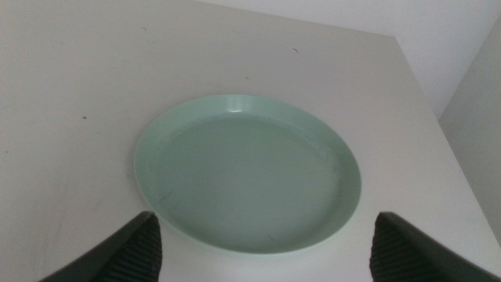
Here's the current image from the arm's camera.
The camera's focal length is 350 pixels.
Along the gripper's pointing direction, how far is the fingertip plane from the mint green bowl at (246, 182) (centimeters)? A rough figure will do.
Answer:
17 centimeters
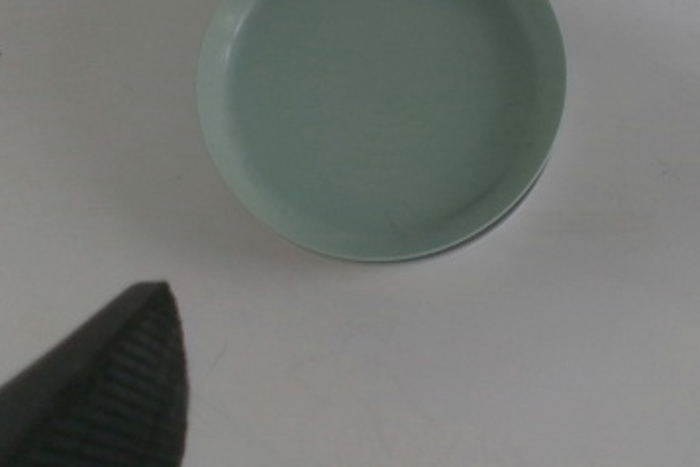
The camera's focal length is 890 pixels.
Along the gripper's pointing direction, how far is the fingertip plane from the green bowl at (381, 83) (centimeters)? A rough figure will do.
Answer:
33 centimeters
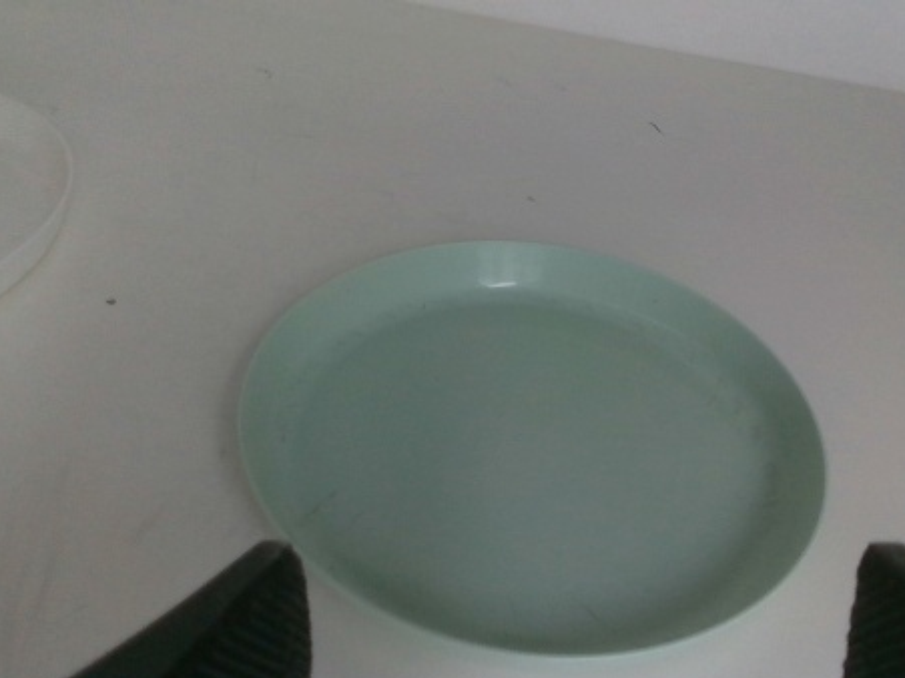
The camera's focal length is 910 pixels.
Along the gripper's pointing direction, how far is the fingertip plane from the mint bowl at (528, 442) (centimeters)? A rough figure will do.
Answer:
18 centimeters
